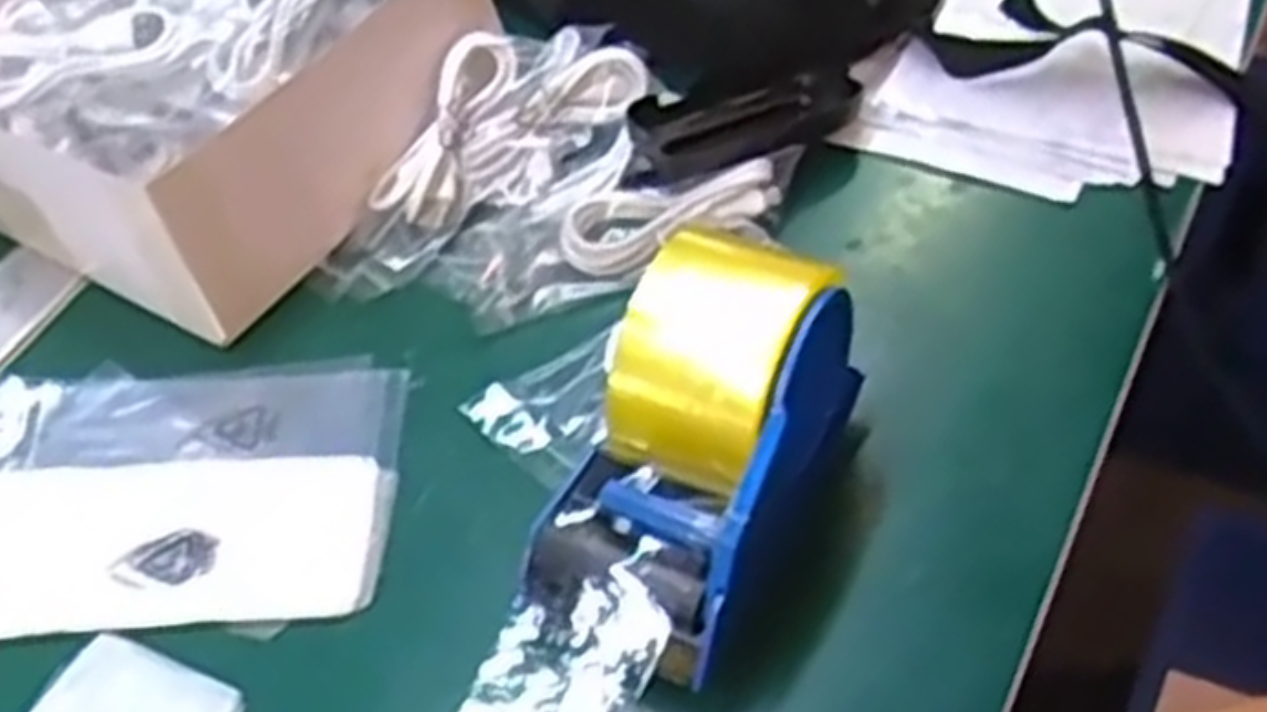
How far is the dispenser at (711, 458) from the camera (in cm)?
50.3
